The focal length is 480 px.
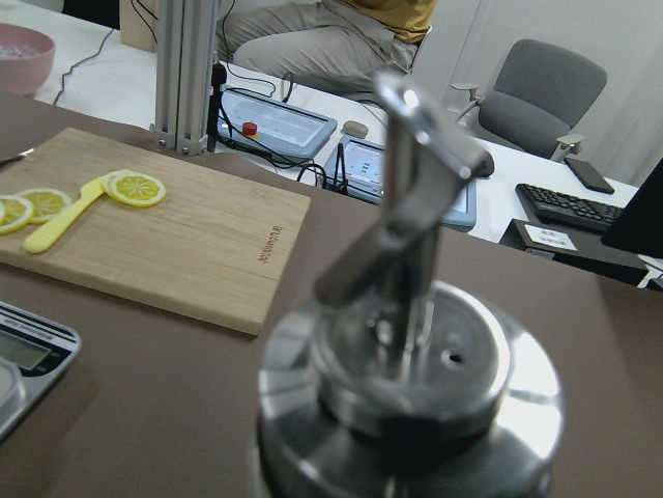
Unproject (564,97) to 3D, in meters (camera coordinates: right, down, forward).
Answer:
(0.979, -0.637, 2.025)

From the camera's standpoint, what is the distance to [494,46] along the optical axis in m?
2.273

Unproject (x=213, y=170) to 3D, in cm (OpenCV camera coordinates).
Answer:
(-15.3, -9.9, 61.7)

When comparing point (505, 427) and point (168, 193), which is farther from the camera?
point (168, 193)

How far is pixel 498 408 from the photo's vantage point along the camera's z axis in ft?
0.513

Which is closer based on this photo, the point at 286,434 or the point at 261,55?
the point at 286,434

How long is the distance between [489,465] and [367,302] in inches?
2.56

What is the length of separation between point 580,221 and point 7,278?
96.1cm

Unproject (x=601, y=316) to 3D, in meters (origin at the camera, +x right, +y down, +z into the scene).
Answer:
(0.332, 0.086, 0.592)

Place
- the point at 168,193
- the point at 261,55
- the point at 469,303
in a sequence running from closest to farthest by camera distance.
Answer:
the point at 469,303
the point at 168,193
the point at 261,55

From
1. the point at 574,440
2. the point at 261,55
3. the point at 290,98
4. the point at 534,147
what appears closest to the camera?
the point at 574,440

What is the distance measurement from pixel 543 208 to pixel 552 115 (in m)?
1.314

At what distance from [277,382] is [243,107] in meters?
0.936

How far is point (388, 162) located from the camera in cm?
14.3

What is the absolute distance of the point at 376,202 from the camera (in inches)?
32.48

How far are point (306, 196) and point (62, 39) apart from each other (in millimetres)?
952

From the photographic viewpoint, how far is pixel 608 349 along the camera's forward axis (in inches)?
21.54

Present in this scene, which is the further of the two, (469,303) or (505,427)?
(469,303)

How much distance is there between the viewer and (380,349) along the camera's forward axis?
165 millimetres

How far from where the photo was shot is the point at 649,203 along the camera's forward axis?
0.641 metres

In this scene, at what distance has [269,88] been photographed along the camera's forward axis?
48.20 inches

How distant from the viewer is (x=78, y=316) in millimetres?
410

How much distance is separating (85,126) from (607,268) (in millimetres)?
824
